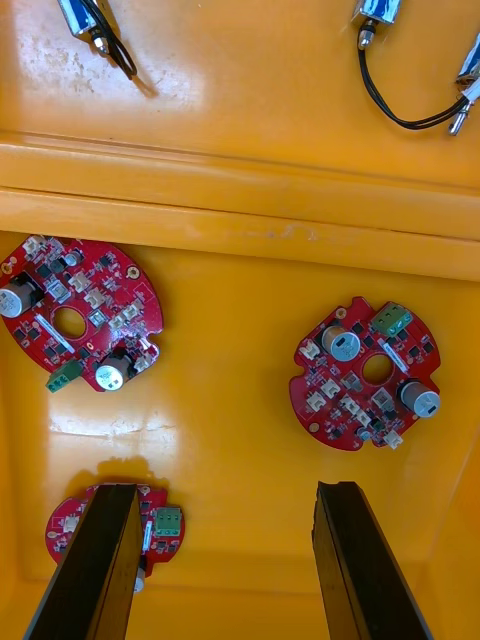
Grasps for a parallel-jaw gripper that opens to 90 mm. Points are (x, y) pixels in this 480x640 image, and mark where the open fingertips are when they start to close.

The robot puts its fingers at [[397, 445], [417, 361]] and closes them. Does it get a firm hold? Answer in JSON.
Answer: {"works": true}

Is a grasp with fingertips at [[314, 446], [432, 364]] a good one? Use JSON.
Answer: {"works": true}

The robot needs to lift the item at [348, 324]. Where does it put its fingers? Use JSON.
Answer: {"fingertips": [[272, 378], [413, 299]]}

